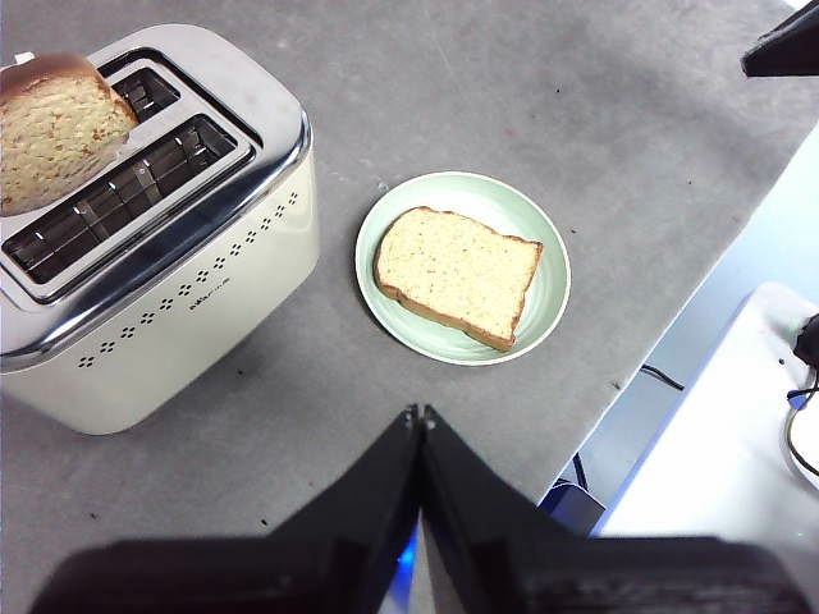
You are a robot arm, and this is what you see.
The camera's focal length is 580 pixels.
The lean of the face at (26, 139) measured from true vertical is 5°.
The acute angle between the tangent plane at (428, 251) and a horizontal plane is 1°.
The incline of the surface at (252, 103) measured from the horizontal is 2°.
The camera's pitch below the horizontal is 65°.
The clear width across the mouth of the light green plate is 192 millimetres.
